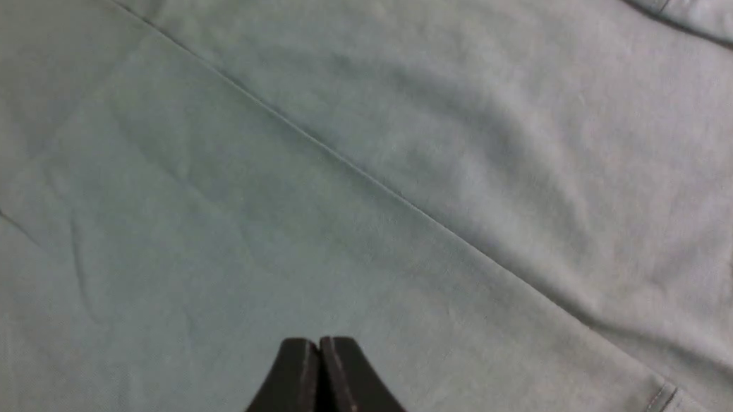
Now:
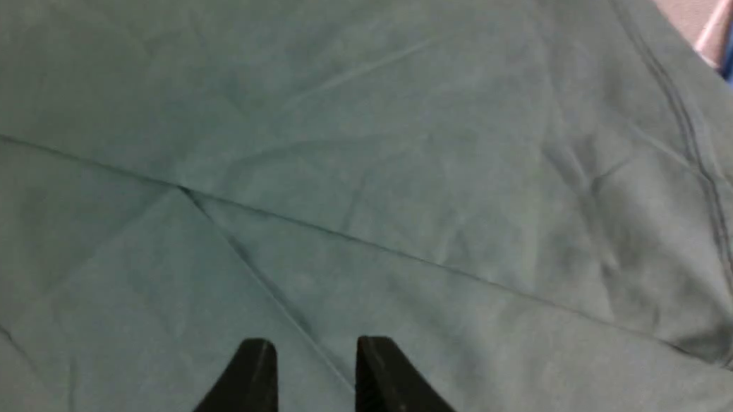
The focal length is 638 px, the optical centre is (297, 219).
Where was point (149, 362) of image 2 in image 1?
[157, 206]
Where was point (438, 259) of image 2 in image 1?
[441, 47]
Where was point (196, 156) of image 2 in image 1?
[166, 1]
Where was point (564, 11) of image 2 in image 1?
out of view
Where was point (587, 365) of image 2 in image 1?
[627, 115]
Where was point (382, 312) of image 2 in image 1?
[395, 109]
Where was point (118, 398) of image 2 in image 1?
[130, 249]
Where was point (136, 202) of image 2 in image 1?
[112, 56]
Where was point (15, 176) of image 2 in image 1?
out of view
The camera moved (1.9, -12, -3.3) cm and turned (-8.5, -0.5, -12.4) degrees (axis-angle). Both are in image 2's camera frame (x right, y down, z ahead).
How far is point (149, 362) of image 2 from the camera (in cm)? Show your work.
Same point in image 1: (157, 206)
Lens distortion: small
With the camera's turn undone = (157, 206) rotated by (8.5, 0.5, 12.4) degrees = (177, 81)
Shift in y = 81 - 362 = -281 px
Pixels from centre = 81 - 219 = -138 px
Depth = (focal length * move down - pixels from centre * move ahead) / shift = (638 * (-12) - (-138) * (-3.3)) / (-281) = (-7656 - 455.4) / (-281) = -8111.4 / (-281) = 28.9 cm
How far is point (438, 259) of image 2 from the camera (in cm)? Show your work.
Same point in image 1: (441, 47)
Lens distortion: small
With the camera's turn undone = (441, 47) rotated by (8.5, 0.5, 12.4) degrees = (500, -21)
Shift in y = -21 - 259 = -280 px
Pixels from centre = -21 - 219 = -240 px
Depth = (focal length * move down - pixels from centre * move ahead) / shift = (638 * (-12) - (-240) * (-3.3)) / (-280) = (-7656 - 792) / (-280) = -8448 / (-280) = 30.2 cm
